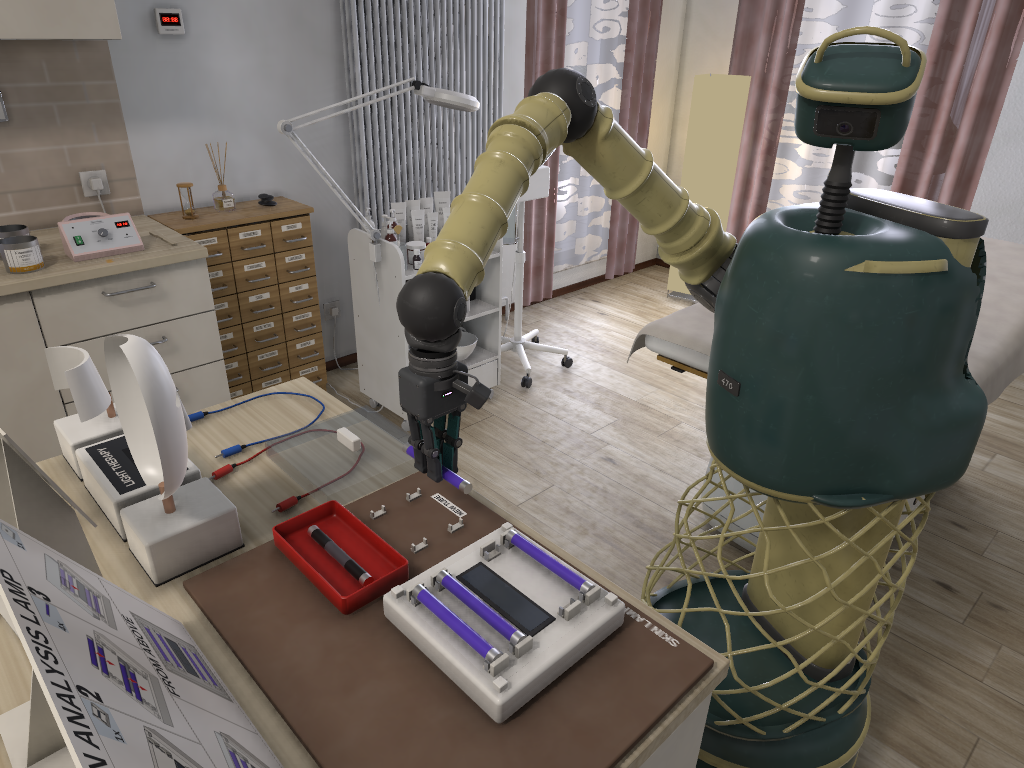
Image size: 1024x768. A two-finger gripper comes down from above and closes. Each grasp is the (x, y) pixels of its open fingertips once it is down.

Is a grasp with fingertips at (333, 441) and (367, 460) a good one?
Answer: Yes

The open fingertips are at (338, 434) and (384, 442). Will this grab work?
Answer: No

